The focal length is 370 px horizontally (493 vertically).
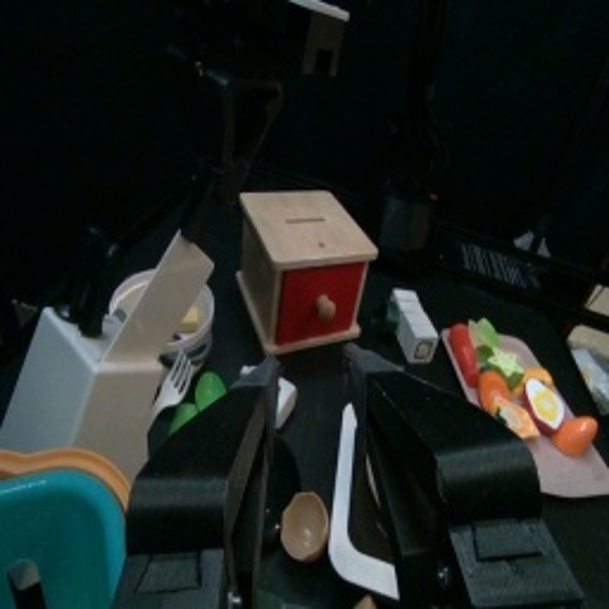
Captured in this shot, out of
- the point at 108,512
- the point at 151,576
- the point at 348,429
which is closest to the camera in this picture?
the point at 151,576

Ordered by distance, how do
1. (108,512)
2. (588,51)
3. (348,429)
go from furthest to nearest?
1. (588,51)
2. (348,429)
3. (108,512)

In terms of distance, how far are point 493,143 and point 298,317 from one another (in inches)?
22.97

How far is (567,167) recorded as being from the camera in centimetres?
77.5

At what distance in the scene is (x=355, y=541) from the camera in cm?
33.1

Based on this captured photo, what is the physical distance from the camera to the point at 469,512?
72 millimetres

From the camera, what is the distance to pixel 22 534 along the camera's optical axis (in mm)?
208

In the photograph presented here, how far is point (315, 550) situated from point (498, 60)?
779mm

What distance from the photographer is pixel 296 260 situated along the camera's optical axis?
458mm

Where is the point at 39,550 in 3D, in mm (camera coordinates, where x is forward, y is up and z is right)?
(211, -105, -152)

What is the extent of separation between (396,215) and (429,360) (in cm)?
23.8

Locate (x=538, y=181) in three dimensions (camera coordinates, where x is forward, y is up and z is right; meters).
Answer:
(0.810, 0.207, 0.511)

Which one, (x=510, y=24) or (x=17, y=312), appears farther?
(x=510, y=24)

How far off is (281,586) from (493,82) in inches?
31.53

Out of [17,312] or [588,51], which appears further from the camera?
[588,51]

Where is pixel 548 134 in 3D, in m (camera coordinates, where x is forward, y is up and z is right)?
(0.772, 0.272, 0.508)

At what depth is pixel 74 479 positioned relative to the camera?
209 mm

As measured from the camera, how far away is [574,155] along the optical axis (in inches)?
30.09

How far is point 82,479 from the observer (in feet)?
0.685

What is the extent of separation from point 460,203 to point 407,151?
257 mm

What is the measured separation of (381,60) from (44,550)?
32.77 inches

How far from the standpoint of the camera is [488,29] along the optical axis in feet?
2.393
